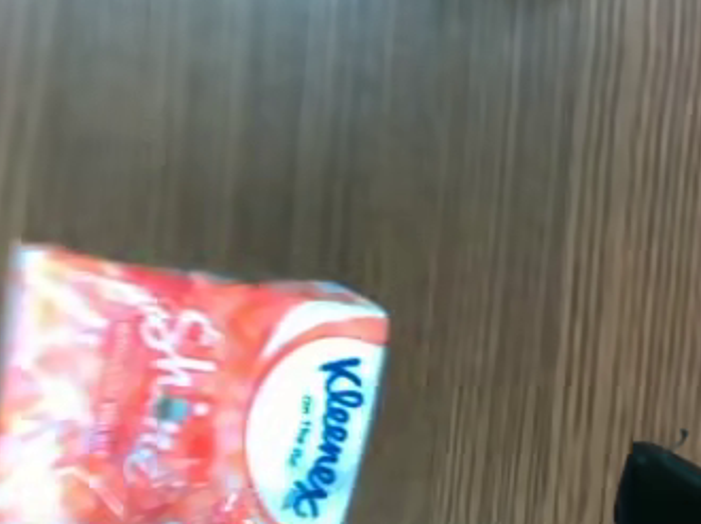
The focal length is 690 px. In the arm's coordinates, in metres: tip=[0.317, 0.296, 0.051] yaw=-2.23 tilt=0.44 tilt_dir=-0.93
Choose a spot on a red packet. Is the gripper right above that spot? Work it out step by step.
Red packet: at (192, 380)
Where the gripper would land: (267, 419)
Error right in the picture ≈ -0.013 m
Error up in the picture ≈ 0.006 m
Picture right, in the arm's axes = (cos(yaw), sin(yaw)) = (cos(-2.23), sin(-2.23)) = (-0.612, -0.790)
Picture up, in the arm's axes = (-sin(yaw), cos(yaw)) = (0.790, -0.612)
Move = error right × picture right + error up × picture up = -0.013 × (-0.612, -0.790) + 0.006 × (0.790, -0.612) = (0.013, 0.007) m
New position = tip + move = (0.317, 0.296) + (0.013, 0.007) = (0.330, 0.303) m
Length of the move = √(0.013² + 0.007²) = 0.015 m
Lined up (within 0.02 m)? 0.015 < 0.02, so yes
